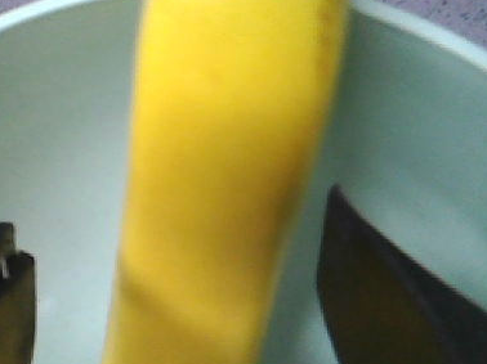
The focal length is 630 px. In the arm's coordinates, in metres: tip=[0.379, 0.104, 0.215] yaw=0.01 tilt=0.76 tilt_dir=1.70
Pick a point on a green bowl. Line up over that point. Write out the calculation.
Green bowl: at (448, 147)
Where the gripper would land: (182, 272)
Gap right in the image ≈ 0.059 m
Gap up in the image ≈ 0.027 m
Image right, in the arm's axes = (cos(yaw), sin(yaw)) = (cos(0.01), sin(0.01)) = (1.000, 0.010)
Image up, in the arm's axes = (-sin(yaw), cos(yaw)) = (-0.010, 1.000)
Move = gap right · image right + gap up · image up = 0.059 · (1.000, 0.010) + 0.027 · (-0.010, 1.000) = (0.059, 0.028) m
Target = tip + move = (0.379, 0.104) + (0.059, 0.028) = (0.438, 0.132) m
Length of the move = √(0.059² + 0.028²) = 0.065 m
Already lined up (within 0.02 m)? 0.065 ≥ 0.02, so no
